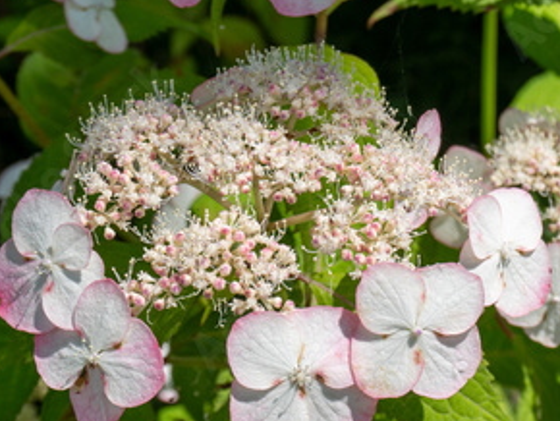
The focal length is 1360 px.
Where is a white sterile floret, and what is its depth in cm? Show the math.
Position in the image: (416, 331)
Endpoints: (381, 396), (452, 263)
Apparent size = √((452 - 381)² + (396 - 263)²) = 151 px
Physical size ≈ 3.2 cm
Distance = focal length × physical size / apparent size = 1360 × 3.2 / 151 = 28.8 cm
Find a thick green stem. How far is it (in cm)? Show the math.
Position in the image: (487, 80)
Endpoints: (487, 143), (491, 10)
Apparent size = √((491 - 487)² + (143 - 10)²) = 133 px
Physical size ≈ 4.2 cm
Distance = focal length × physical size / apparent size = 1360 × 4.2 / 133 = 42.9 cm
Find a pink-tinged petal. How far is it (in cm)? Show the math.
Position in the image: (18, 290)
Endpoints: (2, 246), (33, 333)
Apparent size = √((33 - 2)² + (333 - 246)²) = 92 px
Physical size ≈ 2.0 cm
Distance = focal length × physical size / apparent size = 1360 × 2.0 / 92 = 29.6 cm
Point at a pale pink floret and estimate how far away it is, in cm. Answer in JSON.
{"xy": [294, 379], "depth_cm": 28.3}
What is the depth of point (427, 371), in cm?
28.6
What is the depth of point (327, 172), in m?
0.297
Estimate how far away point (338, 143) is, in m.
0.303
